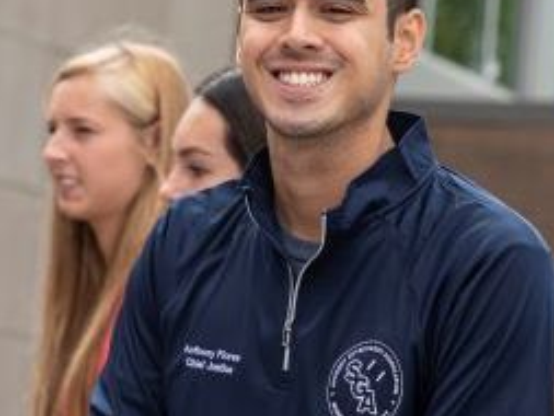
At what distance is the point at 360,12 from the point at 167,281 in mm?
508

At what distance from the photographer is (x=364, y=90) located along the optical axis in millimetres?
3763

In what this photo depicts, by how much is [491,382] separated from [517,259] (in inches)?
7.0

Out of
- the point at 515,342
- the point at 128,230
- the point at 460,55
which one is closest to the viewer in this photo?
the point at 515,342

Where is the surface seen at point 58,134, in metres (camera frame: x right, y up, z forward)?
(-0.44, 0.15, 5.45)

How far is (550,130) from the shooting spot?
19660mm

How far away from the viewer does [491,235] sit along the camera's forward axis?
12.0 feet

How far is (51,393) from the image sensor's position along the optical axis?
5204 mm

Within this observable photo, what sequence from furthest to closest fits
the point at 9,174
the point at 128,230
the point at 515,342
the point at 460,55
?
the point at 460,55, the point at 9,174, the point at 128,230, the point at 515,342

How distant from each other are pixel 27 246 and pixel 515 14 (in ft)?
35.4

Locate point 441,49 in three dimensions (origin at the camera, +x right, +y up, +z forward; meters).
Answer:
(1.51, 1.45, 24.70)

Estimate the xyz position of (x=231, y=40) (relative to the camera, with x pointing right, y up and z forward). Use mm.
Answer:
(-332, 1210, 19474)

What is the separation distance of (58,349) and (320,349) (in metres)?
1.64

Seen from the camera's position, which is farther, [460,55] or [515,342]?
[460,55]

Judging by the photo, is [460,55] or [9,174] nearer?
[9,174]

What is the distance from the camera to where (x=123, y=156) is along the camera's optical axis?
212 inches

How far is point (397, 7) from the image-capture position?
12.5 ft

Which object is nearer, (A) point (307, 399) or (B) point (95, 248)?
(A) point (307, 399)

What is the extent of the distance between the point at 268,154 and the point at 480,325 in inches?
19.2

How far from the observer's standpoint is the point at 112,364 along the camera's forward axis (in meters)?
4.00

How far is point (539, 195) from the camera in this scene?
1960 centimetres

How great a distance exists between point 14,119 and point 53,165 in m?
11.0

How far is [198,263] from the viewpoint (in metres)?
3.90
